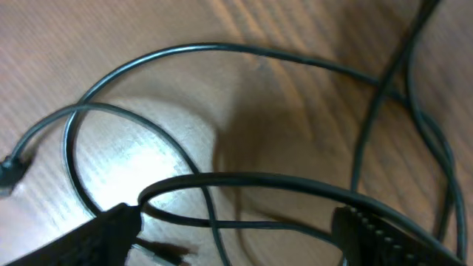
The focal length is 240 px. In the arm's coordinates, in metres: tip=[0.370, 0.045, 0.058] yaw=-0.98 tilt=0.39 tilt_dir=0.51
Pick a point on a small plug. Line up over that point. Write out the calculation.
Small plug: at (13, 167)
Spot straight below the gripper: (233, 176)
Error right in the picture ≈ -0.149 m
Error up in the picture ≈ 0.005 m
Picture right, in the arm's axes = (cos(yaw), sin(yaw)) = (cos(-0.98), sin(-0.98)) = (0.557, -0.830)
Picture up, in the arm's axes = (-sin(yaw), cos(yaw)) = (0.830, 0.557)
Move = error right * picture right + error up * picture up = -0.149 * (0.557, -0.830) + 0.005 * (0.830, 0.557) = (-0.079, 0.126) m
Target = tip + move = (0.370, 0.045) + (-0.079, 0.126) = (0.291, 0.171) m
Length of the move = sqrt((-0.079)^2 + 0.126^2) = 0.149 m
Lined up to begin with (within 0.02 m)? 0.149 >= 0.02, so no
